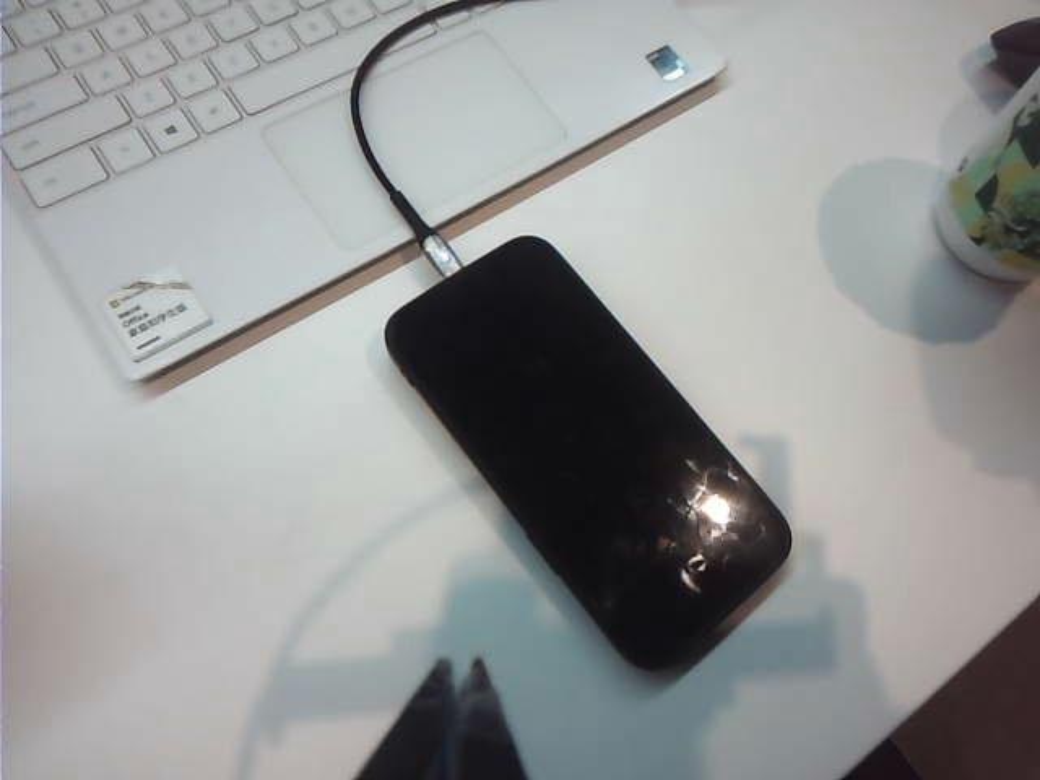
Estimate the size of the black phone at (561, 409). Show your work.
True span ≈ 16.3 cm
Endpoints: (454, 276), (727, 617)
Apparent span = sqrt((727 - 454)^2 + (617 - 276)^2) = 437 px
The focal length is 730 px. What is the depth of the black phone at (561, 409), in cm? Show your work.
Depth = focal length * true span / apparent span = 730 * 16.3 / 437 = 27.2 cm
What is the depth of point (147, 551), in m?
0.256
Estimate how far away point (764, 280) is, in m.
0.322
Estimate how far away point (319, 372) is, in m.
0.284
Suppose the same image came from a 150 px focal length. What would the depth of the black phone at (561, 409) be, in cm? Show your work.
Depth = focal length * true span / apparent span = 150 * 16.3 / 437 = 5.6 cm
